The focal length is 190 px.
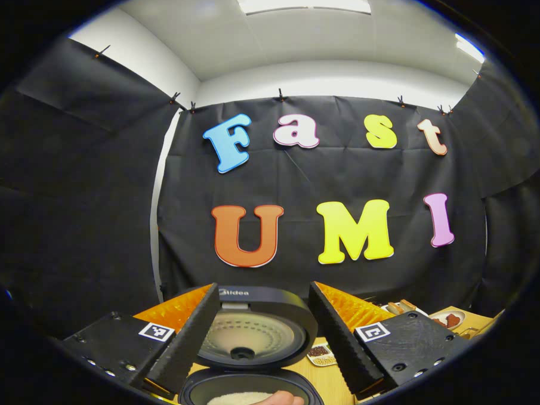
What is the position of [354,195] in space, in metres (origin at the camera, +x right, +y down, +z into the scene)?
(0.354, -0.034, 0.743)

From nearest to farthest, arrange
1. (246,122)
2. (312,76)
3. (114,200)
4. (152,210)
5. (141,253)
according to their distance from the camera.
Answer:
1. (114,200)
2. (141,253)
3. (152,210)
4. (246,122)
5. (312,76)

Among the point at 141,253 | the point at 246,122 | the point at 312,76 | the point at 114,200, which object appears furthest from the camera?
the point at 312,76

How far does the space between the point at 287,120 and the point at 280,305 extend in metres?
0.921

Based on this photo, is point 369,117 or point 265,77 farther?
point 265,77

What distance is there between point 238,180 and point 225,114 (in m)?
0.482

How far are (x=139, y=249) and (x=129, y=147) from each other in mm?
501

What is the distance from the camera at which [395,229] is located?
0.676 meters

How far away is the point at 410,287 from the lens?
560 millimetres

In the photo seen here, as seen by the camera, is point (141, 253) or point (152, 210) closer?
point (141, 253)

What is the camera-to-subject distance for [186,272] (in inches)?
28.01

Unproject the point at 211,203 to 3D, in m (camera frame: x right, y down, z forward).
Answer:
(-0.256, 0.003, 0.807)

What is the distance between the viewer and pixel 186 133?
3.058ft

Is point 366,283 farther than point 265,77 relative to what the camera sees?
No

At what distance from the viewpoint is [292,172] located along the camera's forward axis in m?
0.807

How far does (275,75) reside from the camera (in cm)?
116.0

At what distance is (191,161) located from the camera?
0.877 m

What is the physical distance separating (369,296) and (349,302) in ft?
2.321

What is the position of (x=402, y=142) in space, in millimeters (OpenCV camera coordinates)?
(692, -359, 774)

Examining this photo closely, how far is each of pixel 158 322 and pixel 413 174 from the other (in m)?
1.013

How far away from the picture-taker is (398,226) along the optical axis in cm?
67.6

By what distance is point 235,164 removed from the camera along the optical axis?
0.843m

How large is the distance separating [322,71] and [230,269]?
1653mm
